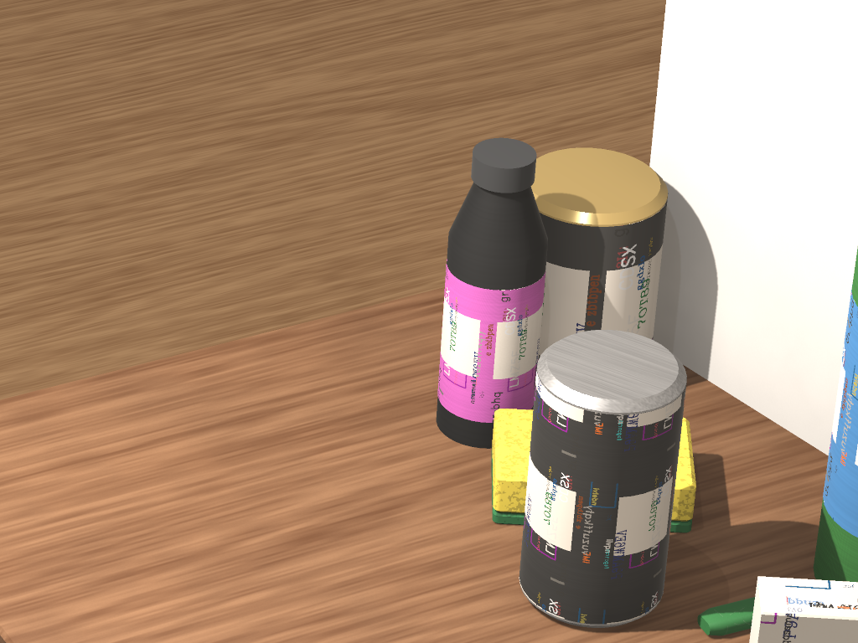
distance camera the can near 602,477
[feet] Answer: approx. 4.9 ft
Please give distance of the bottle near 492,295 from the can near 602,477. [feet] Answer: approx. 0.5 ft
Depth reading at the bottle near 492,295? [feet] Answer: approx. 5.3 ft
